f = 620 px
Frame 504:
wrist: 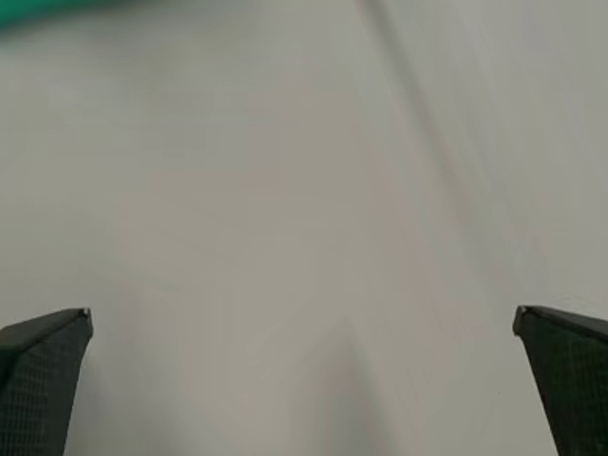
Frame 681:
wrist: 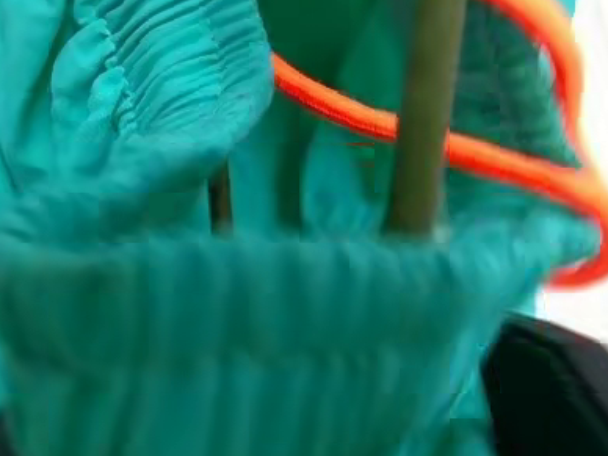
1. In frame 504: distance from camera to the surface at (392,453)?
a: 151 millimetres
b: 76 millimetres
a
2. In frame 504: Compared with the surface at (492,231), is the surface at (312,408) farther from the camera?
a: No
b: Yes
a
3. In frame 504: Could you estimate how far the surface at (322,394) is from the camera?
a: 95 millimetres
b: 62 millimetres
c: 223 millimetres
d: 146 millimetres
d
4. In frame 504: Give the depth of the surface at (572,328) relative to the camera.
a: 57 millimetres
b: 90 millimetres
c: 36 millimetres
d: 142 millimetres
b
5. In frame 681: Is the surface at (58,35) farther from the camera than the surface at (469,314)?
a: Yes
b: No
a
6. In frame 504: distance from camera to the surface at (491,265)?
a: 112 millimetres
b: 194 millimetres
b
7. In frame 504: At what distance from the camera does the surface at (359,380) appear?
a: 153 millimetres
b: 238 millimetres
a
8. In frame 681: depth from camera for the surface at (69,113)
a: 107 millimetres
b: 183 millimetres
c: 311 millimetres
a
